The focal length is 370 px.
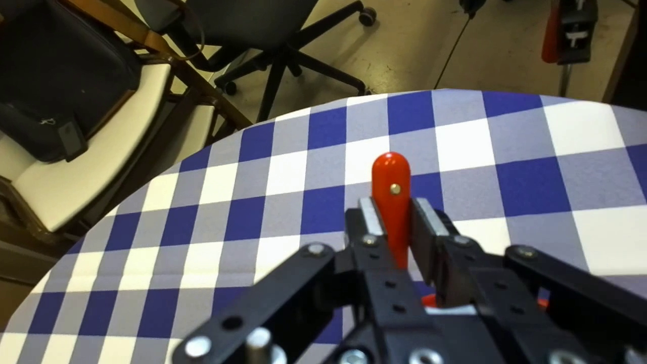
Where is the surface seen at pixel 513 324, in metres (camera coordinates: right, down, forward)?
(0.042, 0.031, 0.081)

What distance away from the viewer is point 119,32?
2.653 ft

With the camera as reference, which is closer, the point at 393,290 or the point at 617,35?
the point at 393,290

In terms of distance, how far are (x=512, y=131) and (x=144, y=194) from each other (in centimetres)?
38.9

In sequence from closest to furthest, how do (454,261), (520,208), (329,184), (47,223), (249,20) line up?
(454,261) → (520,208) → (329,184) → (47,223) → (249,20)

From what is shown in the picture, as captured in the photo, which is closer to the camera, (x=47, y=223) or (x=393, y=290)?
(x=393, y=290)

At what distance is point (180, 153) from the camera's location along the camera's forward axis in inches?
36.90

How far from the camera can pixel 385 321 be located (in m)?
0.083

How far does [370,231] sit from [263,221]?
0.224 meters

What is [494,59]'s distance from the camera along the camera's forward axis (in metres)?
1.232

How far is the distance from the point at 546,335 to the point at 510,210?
20.9cm

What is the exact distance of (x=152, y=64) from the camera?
0.844 m

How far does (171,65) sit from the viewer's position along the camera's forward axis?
2.702ft

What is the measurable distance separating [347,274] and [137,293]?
0.327 m

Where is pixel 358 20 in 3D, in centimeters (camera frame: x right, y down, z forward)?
(15.2, -68.8, 158.5)

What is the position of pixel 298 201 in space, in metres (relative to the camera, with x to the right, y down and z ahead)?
(-0.023, 0.018, 0.343)

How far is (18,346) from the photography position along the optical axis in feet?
1.330

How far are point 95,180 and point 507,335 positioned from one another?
869mm

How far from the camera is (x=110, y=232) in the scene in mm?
429

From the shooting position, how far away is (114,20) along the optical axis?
29.82 inches

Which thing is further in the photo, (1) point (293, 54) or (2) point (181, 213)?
(1) point (293, 54)

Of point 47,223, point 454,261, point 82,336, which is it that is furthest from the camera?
point 47,223

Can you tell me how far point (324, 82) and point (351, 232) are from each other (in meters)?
1.380
